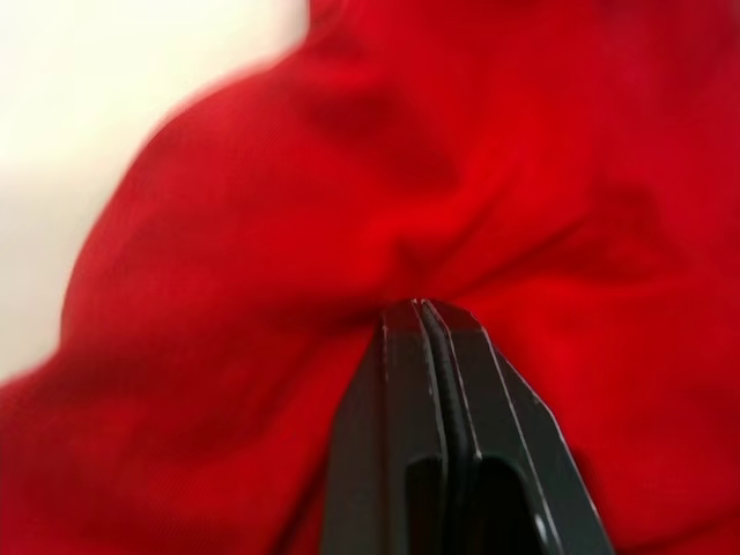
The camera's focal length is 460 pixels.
Please tell me the depth of point column 417, row 407 as seen from the camera.
[1] 4.2 cm
[2] 6.0 cm
[3] 3.0 cm
[4] 8.4 cm
Answer: [2] 6.0 cm
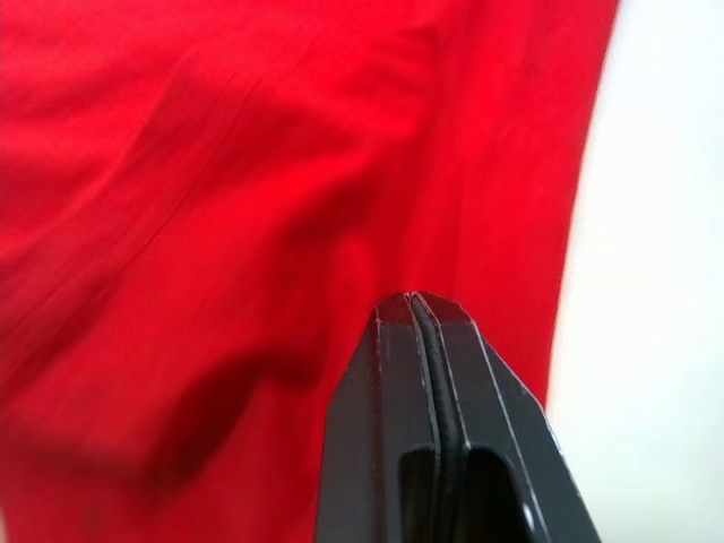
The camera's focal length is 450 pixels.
Please tell me the depth of point column 524, row 470 as seen from the camera.
[1] 5.5 cm
[2] 3.5 cm
Answer: [1] 5.5 cm
